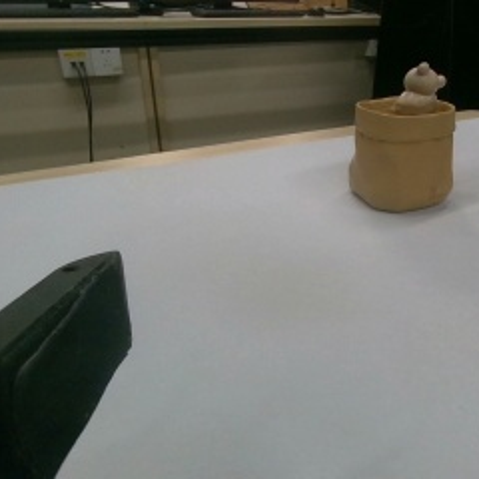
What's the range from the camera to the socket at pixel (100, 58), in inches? Approx. 50.6 in.
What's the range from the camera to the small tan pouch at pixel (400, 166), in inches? Approx. 12.8 in.
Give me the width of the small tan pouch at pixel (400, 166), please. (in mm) Approx. 74 mm.
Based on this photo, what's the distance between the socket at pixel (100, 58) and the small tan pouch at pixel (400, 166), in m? Approx. 1.253 m.
